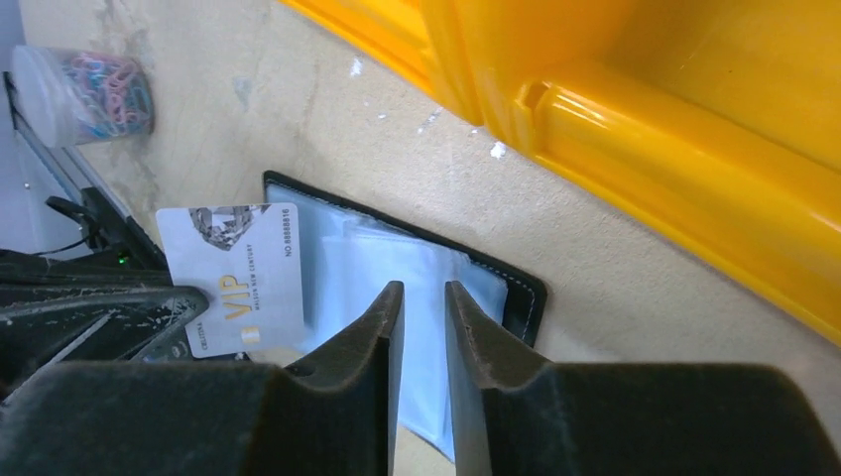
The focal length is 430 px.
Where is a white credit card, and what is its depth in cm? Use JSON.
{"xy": [232, 250], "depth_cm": 18.6}
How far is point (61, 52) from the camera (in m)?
0.260
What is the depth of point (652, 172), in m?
0.083
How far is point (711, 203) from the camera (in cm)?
7.8
